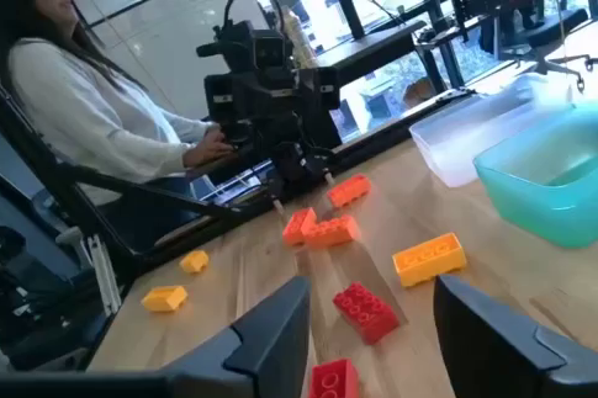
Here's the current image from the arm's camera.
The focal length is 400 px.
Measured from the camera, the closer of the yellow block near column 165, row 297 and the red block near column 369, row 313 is the red block.
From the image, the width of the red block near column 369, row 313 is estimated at 0.032 m.
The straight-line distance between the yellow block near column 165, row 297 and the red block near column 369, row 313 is 0.340 m.
